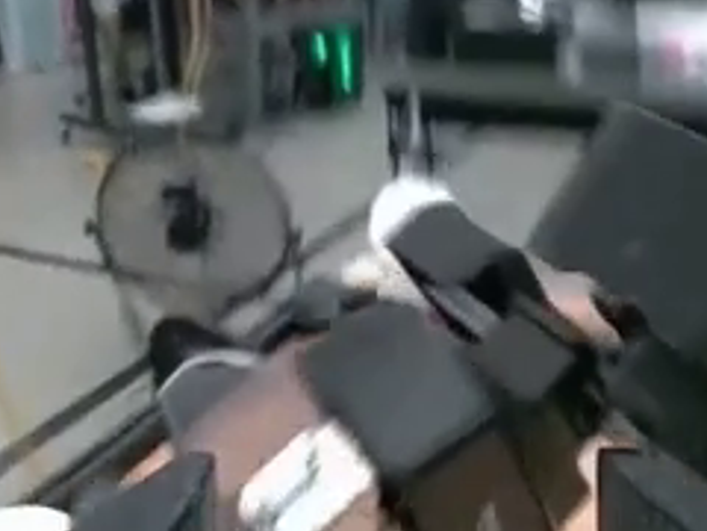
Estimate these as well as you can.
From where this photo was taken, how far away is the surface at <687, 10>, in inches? I'd say 42.0 inches.
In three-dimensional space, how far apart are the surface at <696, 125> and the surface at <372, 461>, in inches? About 31.4 inches, straight-line.
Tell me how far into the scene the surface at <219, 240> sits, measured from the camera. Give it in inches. Estimated at 103.2 inches.
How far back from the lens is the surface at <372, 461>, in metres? 0.148 metres or so.
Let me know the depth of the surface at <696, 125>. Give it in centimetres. That's 87.1 centimetres.
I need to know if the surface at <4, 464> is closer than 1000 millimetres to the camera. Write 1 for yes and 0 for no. 0
